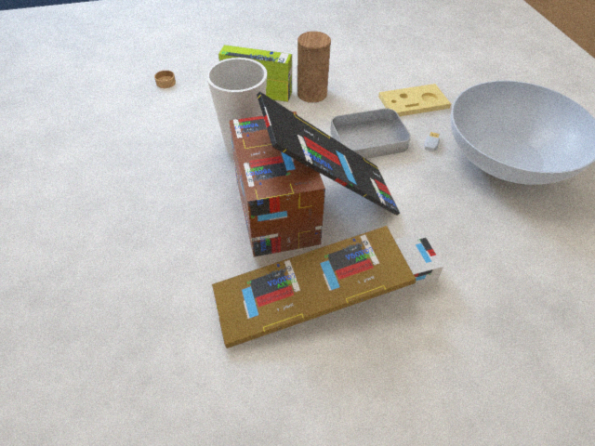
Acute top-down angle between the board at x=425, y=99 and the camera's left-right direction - 15°
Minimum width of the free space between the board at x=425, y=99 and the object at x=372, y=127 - 0.2 inches
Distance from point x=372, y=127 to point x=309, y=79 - 4.4 inches
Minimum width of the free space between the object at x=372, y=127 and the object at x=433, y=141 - 0.8 inches
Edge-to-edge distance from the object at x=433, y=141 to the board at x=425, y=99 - 1.9 inches
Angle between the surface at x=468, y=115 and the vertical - 42°
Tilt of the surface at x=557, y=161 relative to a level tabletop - 37°
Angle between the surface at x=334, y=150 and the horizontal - 43°
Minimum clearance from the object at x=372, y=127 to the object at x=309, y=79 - 2.4 inches
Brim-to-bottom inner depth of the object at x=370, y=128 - 0.7 inches
